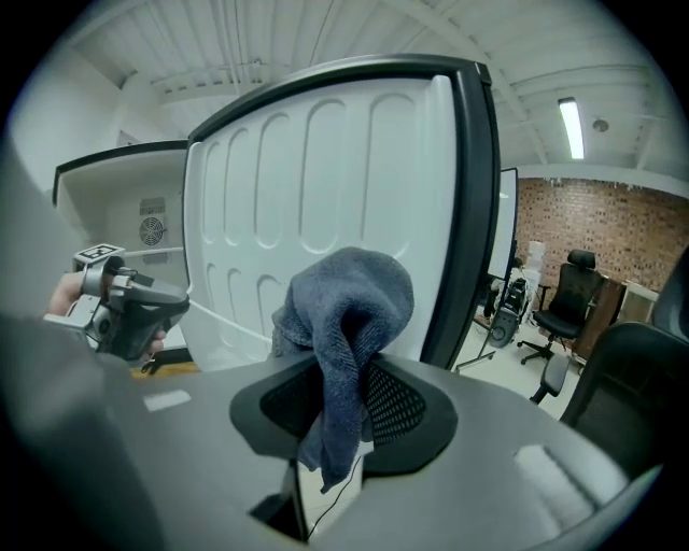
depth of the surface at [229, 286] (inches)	7.9
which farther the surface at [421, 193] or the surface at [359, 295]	surface at [421, 193]
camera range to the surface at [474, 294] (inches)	4.2
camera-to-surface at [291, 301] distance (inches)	3.7
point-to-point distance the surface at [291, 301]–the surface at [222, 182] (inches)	8.0
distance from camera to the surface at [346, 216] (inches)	5.3
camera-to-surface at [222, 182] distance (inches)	6.6
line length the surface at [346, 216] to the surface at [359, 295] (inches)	3.1
